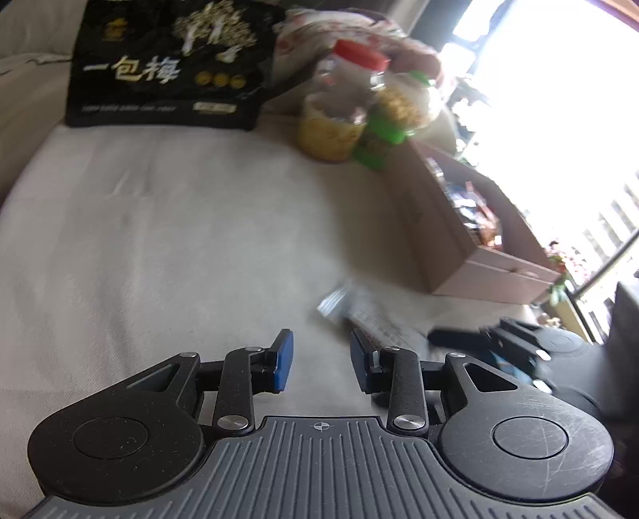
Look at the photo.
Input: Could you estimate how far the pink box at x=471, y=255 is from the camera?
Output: It's about 23.1 cm away.
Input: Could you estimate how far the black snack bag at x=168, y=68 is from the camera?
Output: It's about 23.8 cm away.
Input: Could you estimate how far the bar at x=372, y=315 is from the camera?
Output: It's about 22.6 cm away.
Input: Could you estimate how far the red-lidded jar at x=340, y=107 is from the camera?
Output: It's about 32.0 cm away.
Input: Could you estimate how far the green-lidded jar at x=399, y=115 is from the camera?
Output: It's about 34.0 cm away.
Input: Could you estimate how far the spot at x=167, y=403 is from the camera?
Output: It's about 6.3 cm away.
